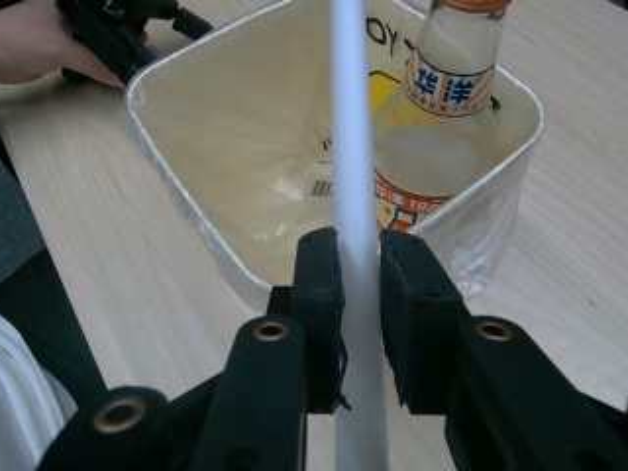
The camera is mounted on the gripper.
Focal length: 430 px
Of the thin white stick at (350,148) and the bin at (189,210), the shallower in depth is the thin white stick.
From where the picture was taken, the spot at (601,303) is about 288 mm away.
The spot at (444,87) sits 165 mm from the camera.
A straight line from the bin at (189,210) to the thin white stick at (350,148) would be 89 mm long.
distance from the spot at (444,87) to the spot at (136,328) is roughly 255 mm
